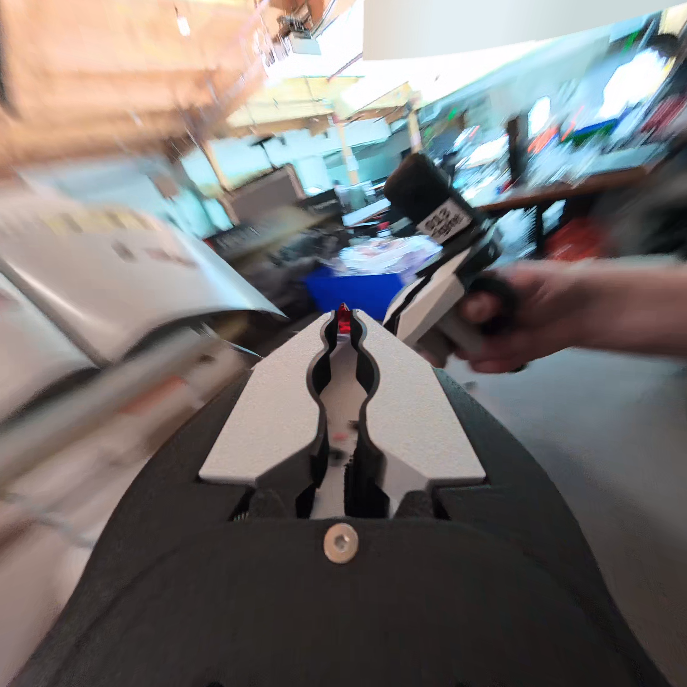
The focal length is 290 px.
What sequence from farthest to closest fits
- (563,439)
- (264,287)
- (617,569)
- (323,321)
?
(264,287) > (563,439) > (617,569) > (323,321)

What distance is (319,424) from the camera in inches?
2.97

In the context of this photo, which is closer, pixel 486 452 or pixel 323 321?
pixel 486 452

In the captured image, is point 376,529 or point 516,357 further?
point 516,357

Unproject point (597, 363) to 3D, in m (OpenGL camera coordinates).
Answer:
(0.274, -0.021, -0.310)

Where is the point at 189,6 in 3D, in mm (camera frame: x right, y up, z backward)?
(-1817, 3979, -3408)

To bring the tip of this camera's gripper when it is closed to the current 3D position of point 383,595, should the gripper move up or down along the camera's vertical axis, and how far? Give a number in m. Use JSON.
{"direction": "down", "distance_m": 0.053}

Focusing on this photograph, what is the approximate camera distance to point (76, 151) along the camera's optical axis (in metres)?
4.846

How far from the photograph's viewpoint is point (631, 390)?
0.881 ft

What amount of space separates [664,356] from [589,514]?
0.134 metres

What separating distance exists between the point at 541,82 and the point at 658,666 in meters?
6.253

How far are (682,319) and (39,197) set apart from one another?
631 mm

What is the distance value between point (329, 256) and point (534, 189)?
1155 mm

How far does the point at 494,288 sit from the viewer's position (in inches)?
7.66

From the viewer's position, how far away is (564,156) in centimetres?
165.8

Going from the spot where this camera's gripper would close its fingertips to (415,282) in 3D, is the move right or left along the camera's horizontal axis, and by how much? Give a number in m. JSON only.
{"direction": "right", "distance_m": 0.062}

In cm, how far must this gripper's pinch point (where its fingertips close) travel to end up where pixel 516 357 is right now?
16.2

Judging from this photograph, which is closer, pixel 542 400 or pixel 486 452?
pixel 486 452

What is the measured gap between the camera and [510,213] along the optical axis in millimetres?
2574

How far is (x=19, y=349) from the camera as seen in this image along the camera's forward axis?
0.196 metres

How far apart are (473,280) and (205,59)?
5.962m

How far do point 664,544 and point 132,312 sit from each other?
1.332 feet

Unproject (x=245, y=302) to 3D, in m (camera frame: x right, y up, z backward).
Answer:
(-0.112, 0.046, -0.329)

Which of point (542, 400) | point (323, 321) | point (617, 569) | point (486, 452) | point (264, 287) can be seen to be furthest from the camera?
point (264, 287)

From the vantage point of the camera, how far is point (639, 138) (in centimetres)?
124.3

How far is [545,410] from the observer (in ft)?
0.923

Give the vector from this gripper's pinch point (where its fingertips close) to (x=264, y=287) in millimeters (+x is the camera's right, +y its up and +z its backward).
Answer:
(-178, 112, -502)
